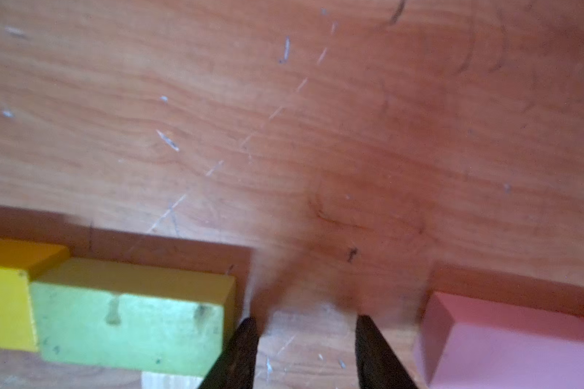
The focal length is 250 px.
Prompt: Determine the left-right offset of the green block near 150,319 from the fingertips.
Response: Looks like 2.1 inches left.

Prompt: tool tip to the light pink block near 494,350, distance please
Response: About 2.5 inches.

